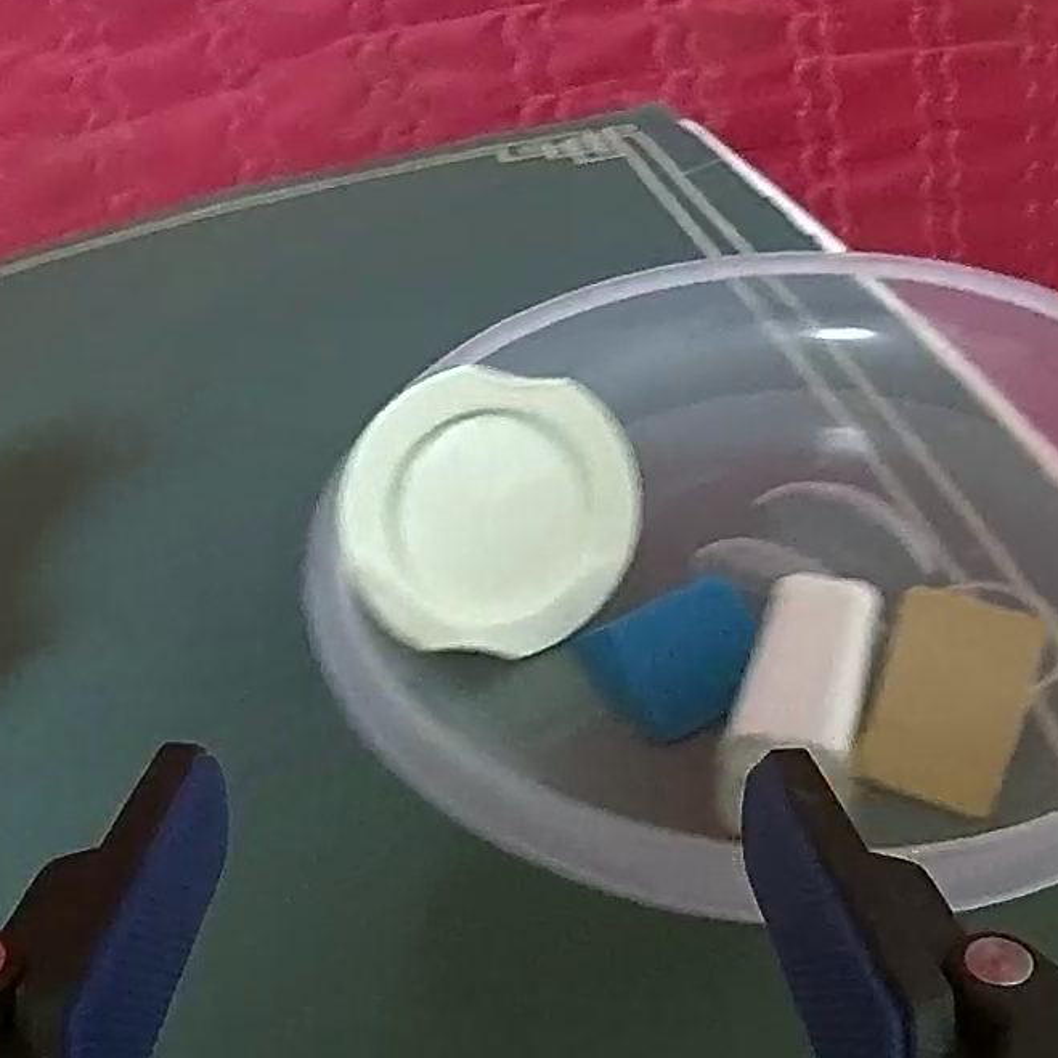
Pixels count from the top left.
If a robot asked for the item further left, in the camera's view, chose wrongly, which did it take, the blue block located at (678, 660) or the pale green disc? the blue block
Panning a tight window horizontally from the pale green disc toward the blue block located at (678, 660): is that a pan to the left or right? right
